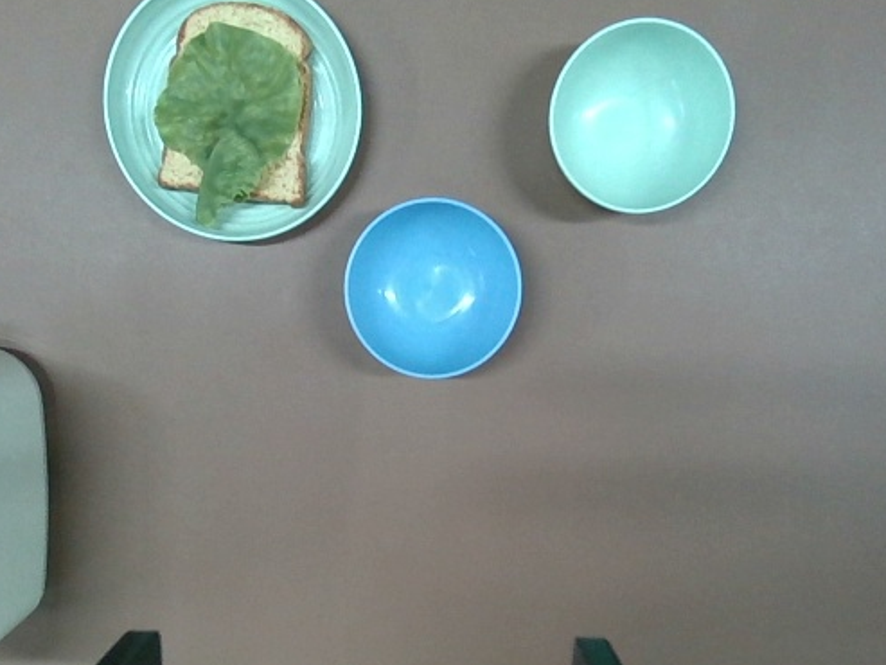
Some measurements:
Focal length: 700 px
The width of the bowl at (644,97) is 13.2 cm.
